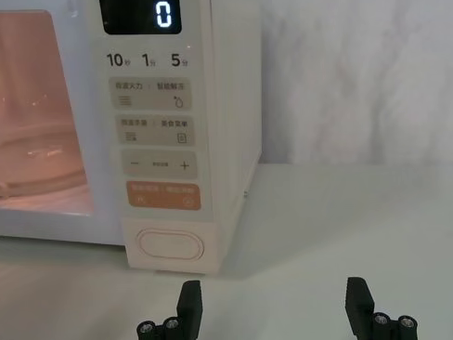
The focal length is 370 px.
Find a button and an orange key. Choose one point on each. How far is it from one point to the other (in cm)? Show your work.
Button: pixel (171, 244), depth ≈ 30.1 cm
Orange key: pixel (163, 195), depth ≈ 28.2 cm
Gap across the image ≈ 4.2 cm
Depth gap = 30.1 - 28.2 = 1.9 cm
Distance = sqrt(gap across the image^2 + depth gap^2) = sqrt(4.2^2 + 1.9^2) = 4.6 cm
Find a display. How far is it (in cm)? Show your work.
Location: (141, 14)
Edge pixels: (101, 15), (179, 13)
Size in the image = sqrt((179 - 101)^2 + (15 - 13)^2) = 78 px
Physical size ≈ 5.1 cm
Distance = focal length * physical size / size in the image = 370 * 5.1 / 78 = 24.2 cm
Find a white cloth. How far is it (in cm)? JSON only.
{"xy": [395, 65], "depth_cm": 56.3}
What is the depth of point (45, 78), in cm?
52.6
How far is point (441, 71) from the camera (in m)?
0.559
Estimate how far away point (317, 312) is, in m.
0.289
